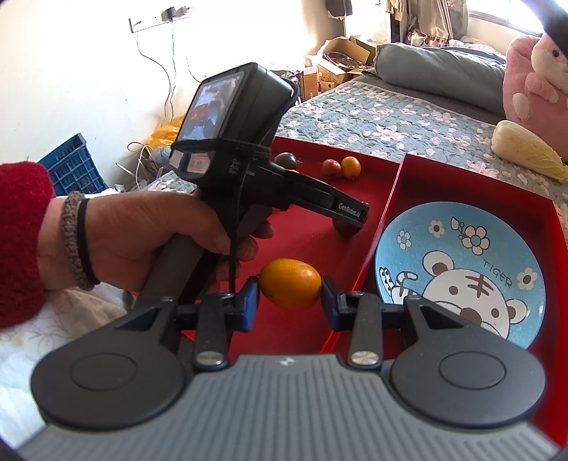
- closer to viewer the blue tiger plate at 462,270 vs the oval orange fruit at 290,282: the oval orange fruit
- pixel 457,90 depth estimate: 23.5 in
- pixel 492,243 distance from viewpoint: 9.8 in
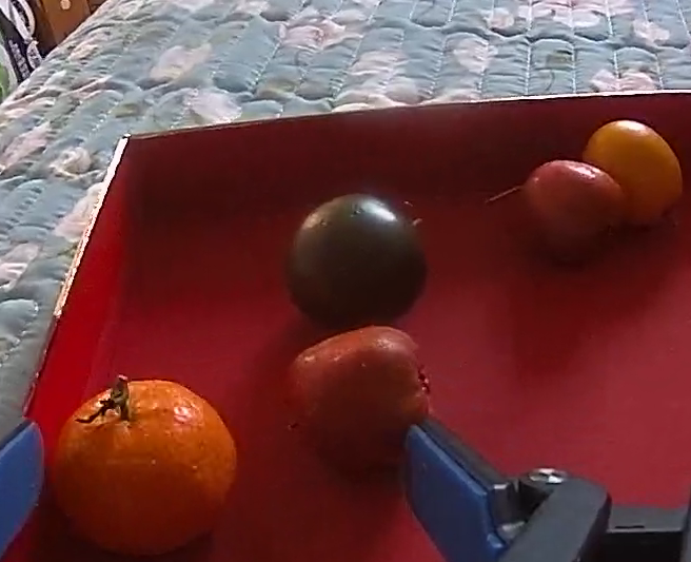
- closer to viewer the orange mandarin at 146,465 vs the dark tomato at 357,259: the orange mandarin
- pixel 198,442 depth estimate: 6.5 in
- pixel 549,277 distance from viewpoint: 9.1 in
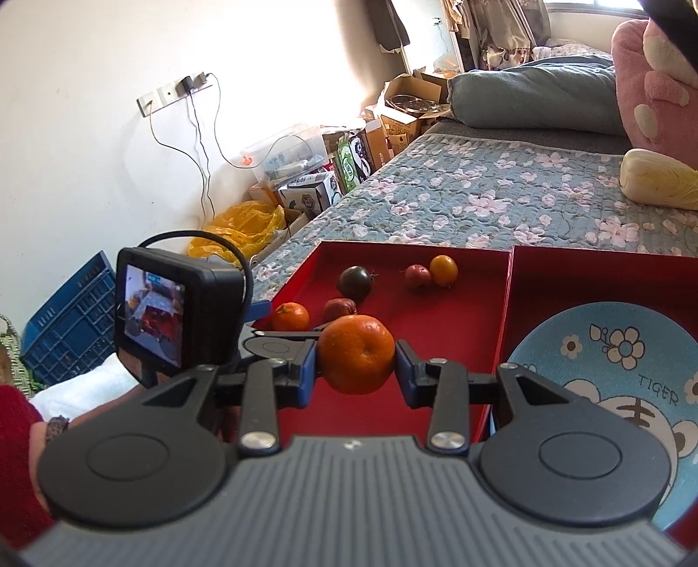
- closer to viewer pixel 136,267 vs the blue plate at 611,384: pixel 136,267
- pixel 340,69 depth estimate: 65.9 in
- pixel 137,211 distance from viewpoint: 41.3 in
